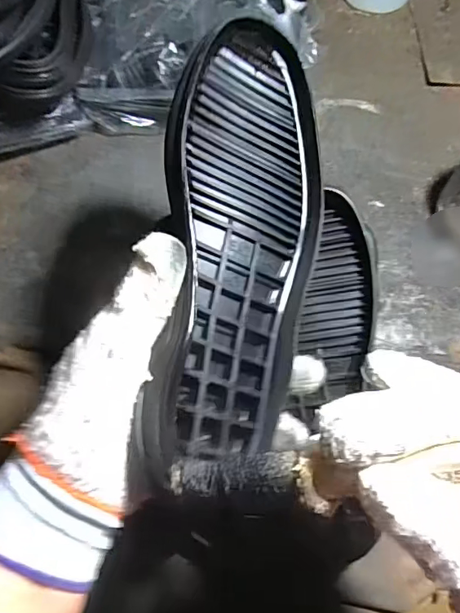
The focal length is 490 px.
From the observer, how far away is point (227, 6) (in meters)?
0.556

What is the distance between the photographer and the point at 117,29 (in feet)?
1.693

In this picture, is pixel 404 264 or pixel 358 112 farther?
pixel 358 112

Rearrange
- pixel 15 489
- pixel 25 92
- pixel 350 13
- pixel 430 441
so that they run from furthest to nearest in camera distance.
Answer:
pixel 350 13 > pixel 25 92 > pixel 15 489 > pixel 430 441

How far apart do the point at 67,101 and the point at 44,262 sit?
0.171 m

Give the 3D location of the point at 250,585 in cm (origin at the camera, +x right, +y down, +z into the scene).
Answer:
(1.7, 23.1, 40.7)

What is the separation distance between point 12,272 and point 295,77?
0.332m

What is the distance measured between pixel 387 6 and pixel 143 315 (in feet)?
2.158

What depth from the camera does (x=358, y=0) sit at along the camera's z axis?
68.2 centimetres

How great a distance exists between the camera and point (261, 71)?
1.028 ft

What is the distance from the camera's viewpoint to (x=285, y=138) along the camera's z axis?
31.7 cm

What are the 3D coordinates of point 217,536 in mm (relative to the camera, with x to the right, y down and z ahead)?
(-11, 197, 421)

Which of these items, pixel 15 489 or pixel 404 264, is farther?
pixel 404 264

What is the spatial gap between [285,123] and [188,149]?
78 millimetres

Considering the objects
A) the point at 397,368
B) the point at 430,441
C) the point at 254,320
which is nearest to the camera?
the point at 430,441

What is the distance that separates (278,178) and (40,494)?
22.1 cm

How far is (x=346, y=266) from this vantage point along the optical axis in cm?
38.4

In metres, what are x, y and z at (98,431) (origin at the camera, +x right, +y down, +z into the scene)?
(-0.060, 0.057, 0.224)

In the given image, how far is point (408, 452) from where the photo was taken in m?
0.187

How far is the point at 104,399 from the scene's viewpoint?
0.225m

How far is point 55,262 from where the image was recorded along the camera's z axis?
49.4 centimetres

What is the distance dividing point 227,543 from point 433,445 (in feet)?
0.945

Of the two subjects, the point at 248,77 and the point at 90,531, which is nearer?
the point at 90,531
